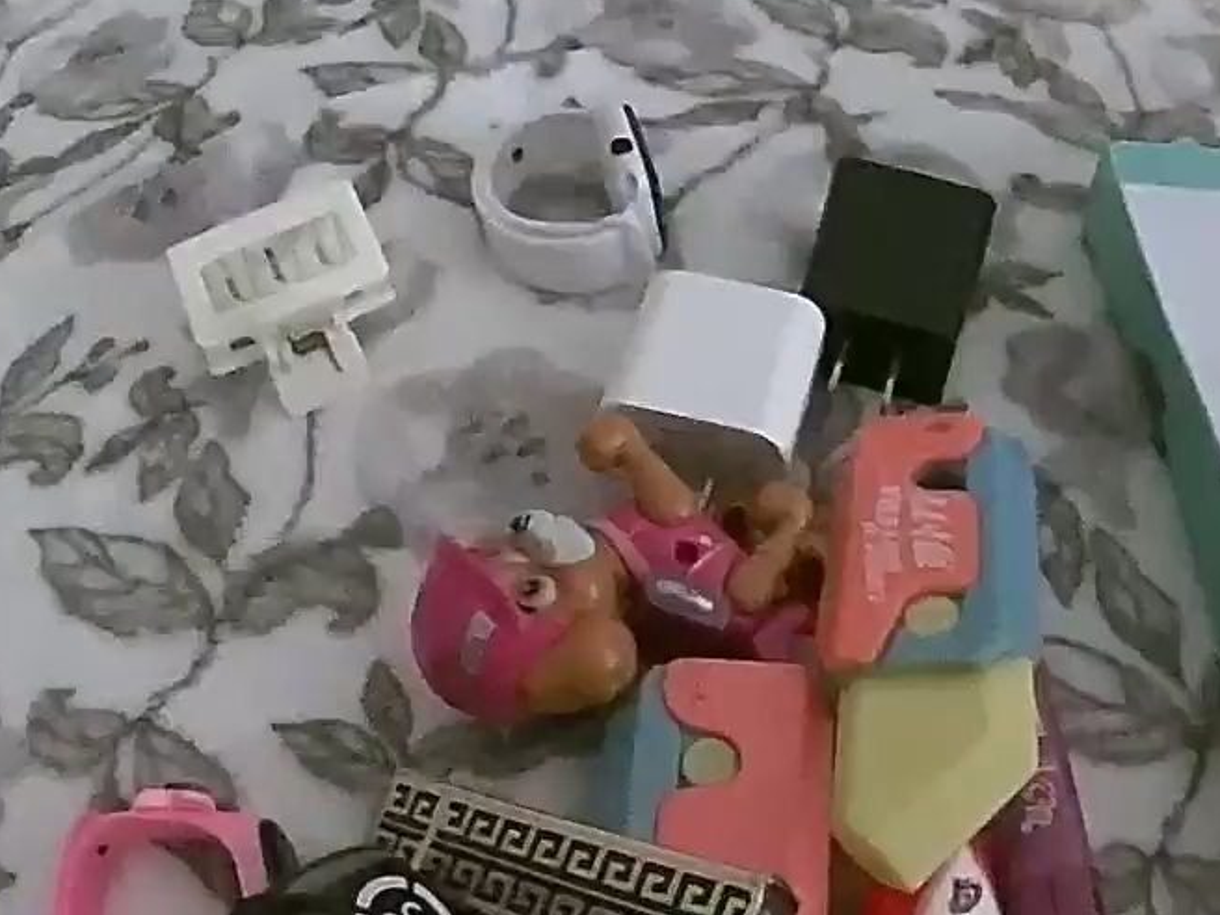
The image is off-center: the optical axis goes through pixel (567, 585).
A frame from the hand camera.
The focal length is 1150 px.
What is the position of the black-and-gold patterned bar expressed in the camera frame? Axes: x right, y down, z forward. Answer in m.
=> (0.004, 0.044, 0.176)
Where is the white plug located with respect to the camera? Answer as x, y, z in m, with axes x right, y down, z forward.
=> (-0.069, -0.085, 0.267)
